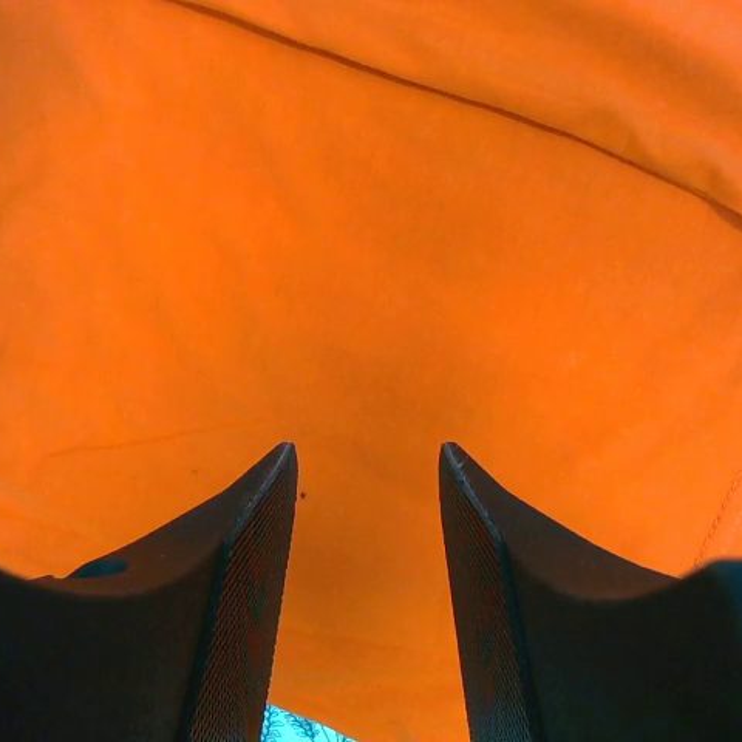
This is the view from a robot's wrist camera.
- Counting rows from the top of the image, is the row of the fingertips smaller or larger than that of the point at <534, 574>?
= smaller
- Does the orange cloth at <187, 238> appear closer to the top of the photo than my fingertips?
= yes
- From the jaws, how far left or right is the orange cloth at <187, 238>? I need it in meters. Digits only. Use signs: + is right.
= -0.069
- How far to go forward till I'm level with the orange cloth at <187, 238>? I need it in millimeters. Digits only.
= 106
